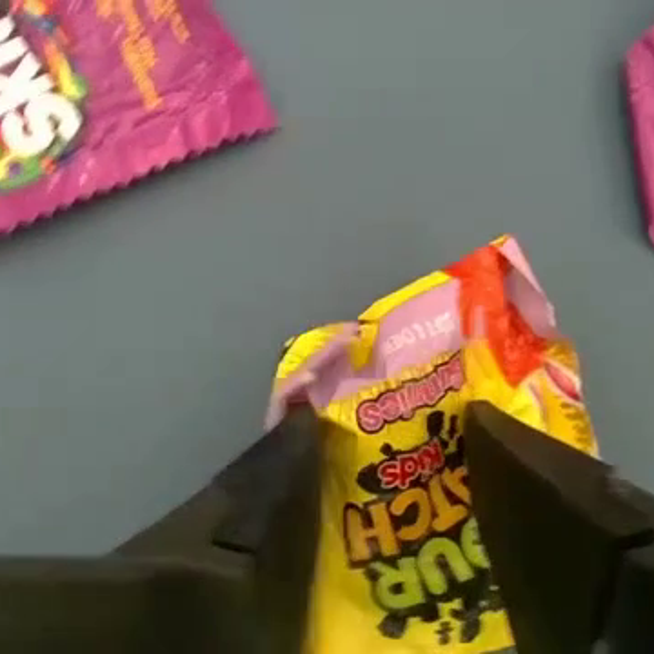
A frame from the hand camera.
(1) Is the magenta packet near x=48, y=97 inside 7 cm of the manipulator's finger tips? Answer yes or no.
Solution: no
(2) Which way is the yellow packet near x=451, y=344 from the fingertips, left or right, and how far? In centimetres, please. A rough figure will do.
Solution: right: 1 cm
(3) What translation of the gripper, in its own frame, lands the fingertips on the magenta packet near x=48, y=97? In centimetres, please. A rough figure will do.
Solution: left: 7 cm, up: 6 cm and forward: 3 cm
